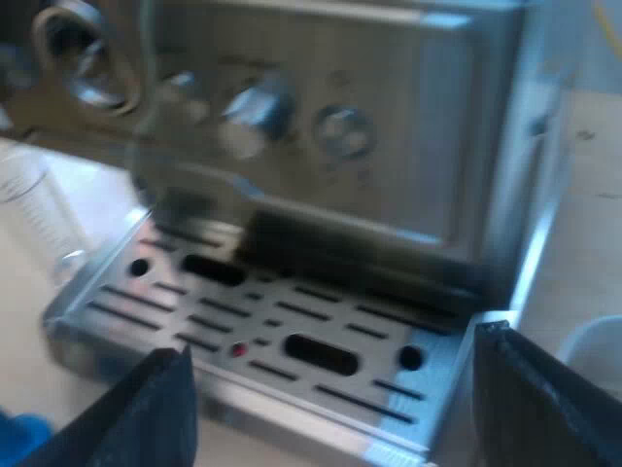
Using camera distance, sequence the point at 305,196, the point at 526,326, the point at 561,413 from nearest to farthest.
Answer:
the point at 561,413 → the point at 305,196 → the point at 526,326

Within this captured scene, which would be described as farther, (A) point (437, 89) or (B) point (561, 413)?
(A) point (437, 89)

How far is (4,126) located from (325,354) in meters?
0.229

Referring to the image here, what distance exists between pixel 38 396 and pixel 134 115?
321 mm

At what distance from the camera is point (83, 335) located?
42.9 cm

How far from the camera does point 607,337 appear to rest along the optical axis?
1.129ft

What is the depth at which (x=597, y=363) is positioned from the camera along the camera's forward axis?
0.359m

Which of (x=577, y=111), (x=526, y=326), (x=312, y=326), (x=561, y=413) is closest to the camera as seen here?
(x=561, y=413)

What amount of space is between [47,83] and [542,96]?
19.4 cm

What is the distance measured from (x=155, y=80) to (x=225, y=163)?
3.9 cm

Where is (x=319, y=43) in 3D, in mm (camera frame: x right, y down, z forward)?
(0, -58, 172)

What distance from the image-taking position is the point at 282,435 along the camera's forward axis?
38.1cm

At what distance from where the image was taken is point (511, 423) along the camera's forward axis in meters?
0.099

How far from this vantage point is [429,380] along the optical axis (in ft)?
1.210

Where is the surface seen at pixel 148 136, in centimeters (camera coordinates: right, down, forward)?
(-6.9, -4.3, 24.0)

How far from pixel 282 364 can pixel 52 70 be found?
0.748ft

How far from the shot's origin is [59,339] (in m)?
0.438

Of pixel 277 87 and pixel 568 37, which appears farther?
pixel 568 37

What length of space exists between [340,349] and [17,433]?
9.02 inches

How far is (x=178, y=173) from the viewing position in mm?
249

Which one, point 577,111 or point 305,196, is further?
point 577,111

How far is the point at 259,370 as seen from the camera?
1.279 ft

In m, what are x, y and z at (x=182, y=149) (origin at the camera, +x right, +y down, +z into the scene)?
(-0.055, -0.038, 0.237)
